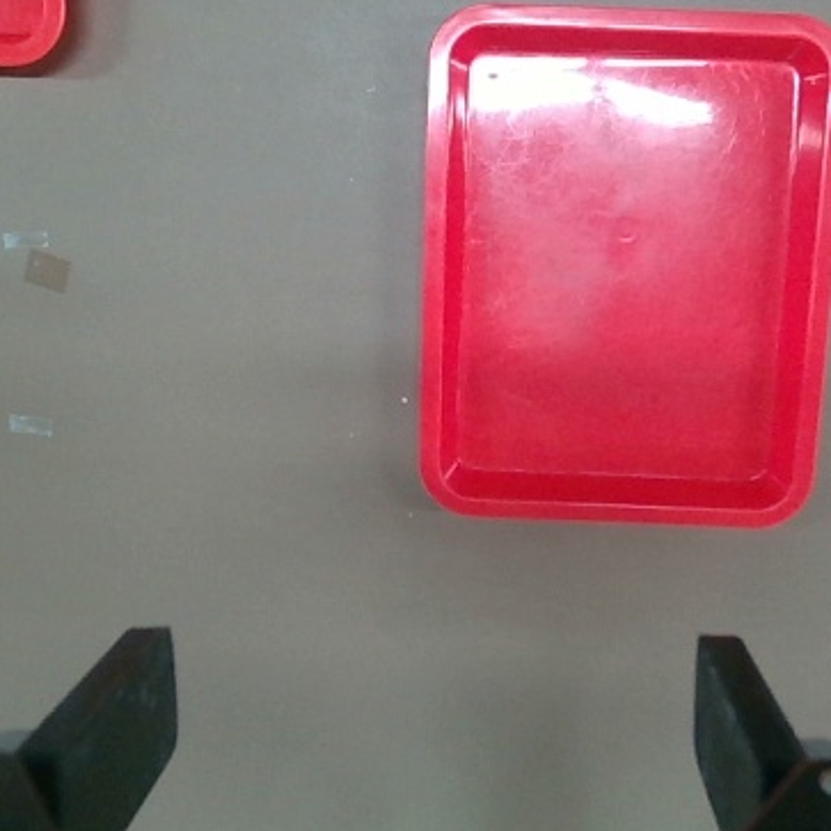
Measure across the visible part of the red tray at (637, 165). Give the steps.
Actual span ~ 32.8 cm
Edge pixels: (623, 521), (642, 13)
Span in the image = sqrt((642 - 623)**2 + (521 - 13)**2) = 508 px
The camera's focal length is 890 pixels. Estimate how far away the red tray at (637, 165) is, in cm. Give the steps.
Distance from the camera = focal length * actual span / span in the image = 890 * 32.8 / 508 = 57.5 cm
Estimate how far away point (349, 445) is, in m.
0.63
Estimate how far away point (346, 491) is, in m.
0.63
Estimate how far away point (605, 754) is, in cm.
65.9
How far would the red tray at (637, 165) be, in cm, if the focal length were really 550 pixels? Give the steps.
Distance from the camera = focal length * actual span / span in the image = 550 * 32.8 / 508 = 35.5 cm
